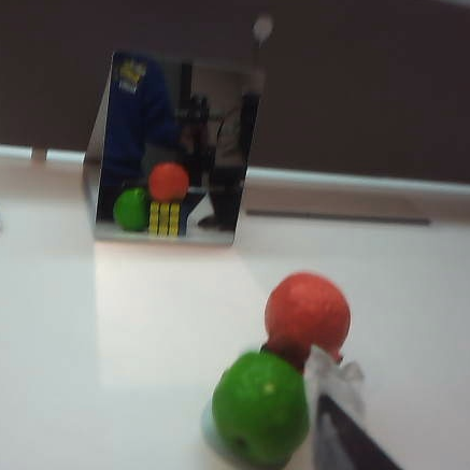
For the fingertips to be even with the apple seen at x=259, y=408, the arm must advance 19 centimeters.
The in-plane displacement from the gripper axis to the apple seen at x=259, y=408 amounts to 7 centimeters right and 23 centimeters down.
